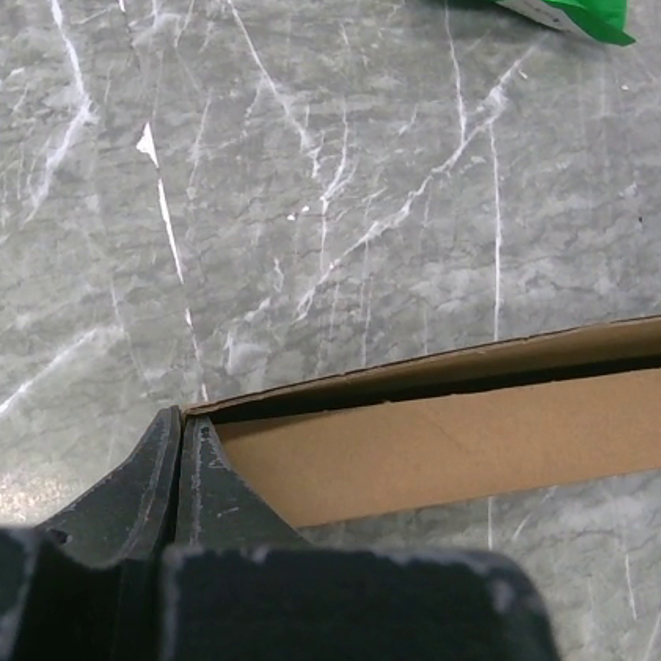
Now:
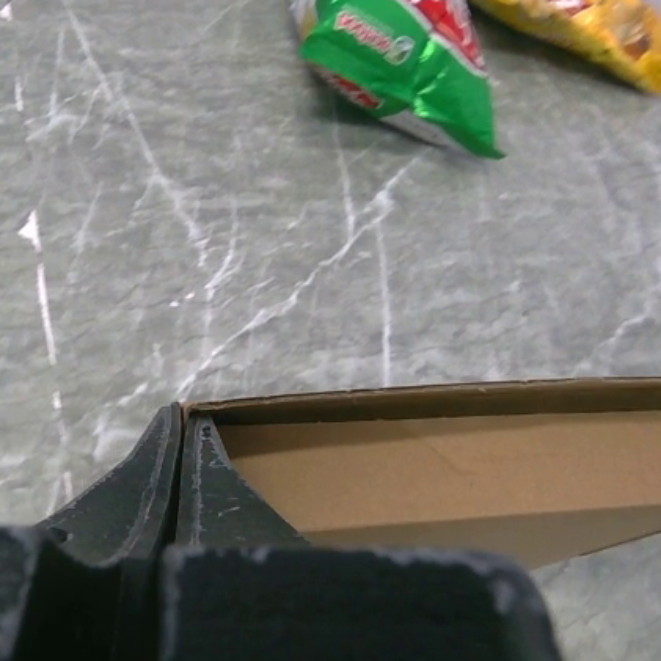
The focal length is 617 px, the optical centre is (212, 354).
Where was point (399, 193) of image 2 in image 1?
[514, 89]
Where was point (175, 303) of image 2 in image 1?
[291, 217]
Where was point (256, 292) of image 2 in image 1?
[370, 203]
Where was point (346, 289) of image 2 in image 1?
[458, 198]
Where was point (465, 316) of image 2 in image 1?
[578, 223]
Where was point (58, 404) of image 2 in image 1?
[190, 320]
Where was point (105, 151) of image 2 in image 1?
[212, 54]
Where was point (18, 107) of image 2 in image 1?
[120, 7]
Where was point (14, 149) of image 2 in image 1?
[122, 56]
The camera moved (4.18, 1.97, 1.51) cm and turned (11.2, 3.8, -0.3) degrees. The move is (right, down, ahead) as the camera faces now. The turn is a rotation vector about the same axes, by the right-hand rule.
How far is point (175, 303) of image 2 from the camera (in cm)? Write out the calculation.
Match in image 1: (291, 217)
Lens distortion: small
Corrected for the turn = (291, 217) rotated by (-11.2, -3.8, 0.3) degrees = (249, 341)
Parallax in x = 249 - 175 = 74 px
Pixels from centre = 249 - 212 = 37 px
Depth = (focal length * move right - pixels from centre * move ahead) / parallax = (617 * 4.18 - 37 * 1.51) / 74 = (2579.06 - 55.87) / 74 = 2523.19 / 74 = 34.1 cm
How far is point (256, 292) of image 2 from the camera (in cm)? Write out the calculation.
Match in image 1: (370, 203)
Lens distortion: small
Corrected for the turn = (370, 203) rotated by (-11.2, -3.8, 0.3) degrees = (324, 328)
Parallax in x = 324 - 256 = 68 px
Pixels from centre = 324 - 212 = 112 px
Depth = (focal length * move right - pixels from centre * move ahead) / parallax = (617 * 4.18 - 112 * 1.51) / 68 = (2579.06 - 169.12) / 68 = 2409.94 / 68 = 35.4 cm
